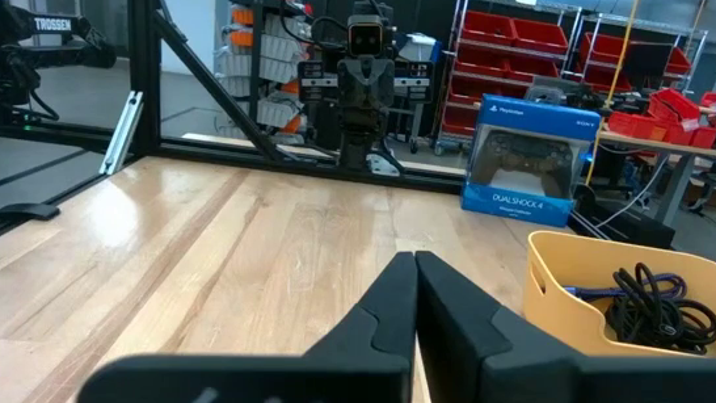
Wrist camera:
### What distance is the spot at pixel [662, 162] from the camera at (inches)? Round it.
~124in

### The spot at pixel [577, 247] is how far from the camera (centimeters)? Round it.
~43cm

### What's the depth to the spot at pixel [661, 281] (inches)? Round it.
~16in

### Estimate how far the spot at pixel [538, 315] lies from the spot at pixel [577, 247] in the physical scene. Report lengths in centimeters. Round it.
~10cm

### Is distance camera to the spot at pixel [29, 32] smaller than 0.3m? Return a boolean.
false

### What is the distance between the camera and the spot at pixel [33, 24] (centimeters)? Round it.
~73cm

